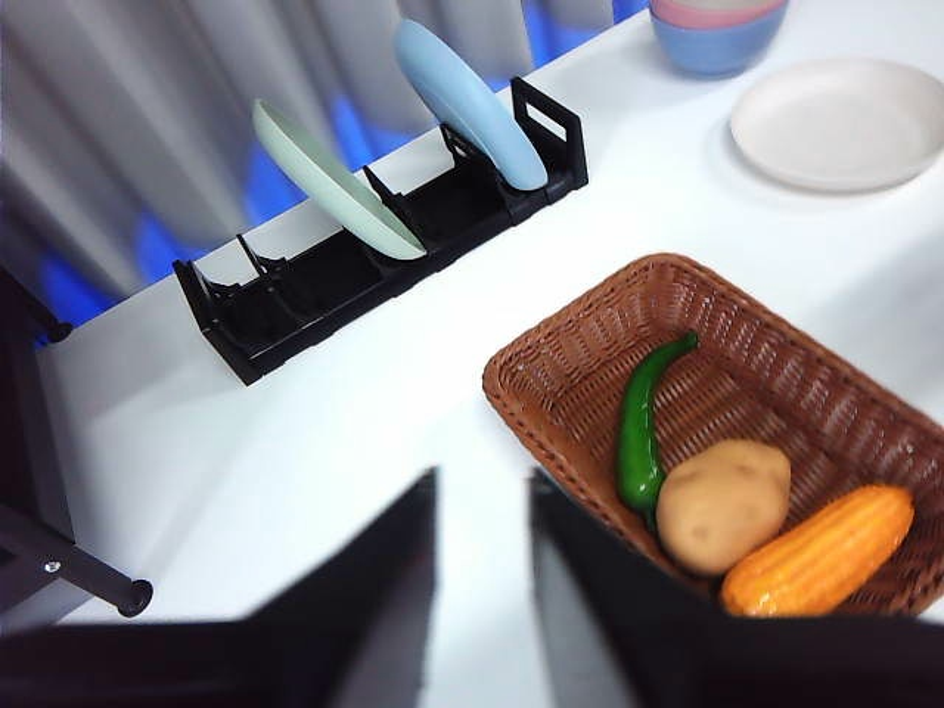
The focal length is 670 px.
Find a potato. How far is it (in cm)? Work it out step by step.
Position in the image: (723, 505)
Edges: (663, 546), (785, 457)
Size in pixels = sqrt((785 - 663)^2 + (546 - 457)^2) = 151 px
Actual size: about 9.5 cm
Depth = focal length * actual size / size in pixels = 670 * 9.5 / 151 = 42.2 cm
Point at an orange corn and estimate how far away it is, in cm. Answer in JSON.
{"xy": [817, 564], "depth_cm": 36.8}
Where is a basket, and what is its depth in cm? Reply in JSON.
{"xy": [758, 382], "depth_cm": 49.0}
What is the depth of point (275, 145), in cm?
52.3
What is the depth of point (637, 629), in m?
0.07
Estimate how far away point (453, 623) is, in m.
0.45
